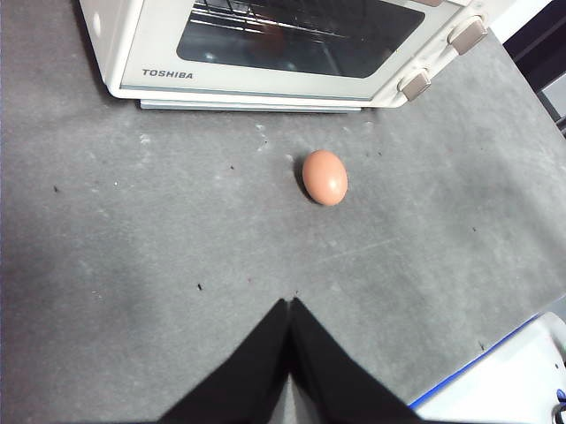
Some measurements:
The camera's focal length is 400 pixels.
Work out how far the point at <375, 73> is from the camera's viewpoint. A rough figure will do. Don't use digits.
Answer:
forty-four centimetres
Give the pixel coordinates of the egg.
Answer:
<325, 177>
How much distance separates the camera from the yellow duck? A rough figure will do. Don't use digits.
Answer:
no yellow duck visible
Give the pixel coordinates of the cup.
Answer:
not visible
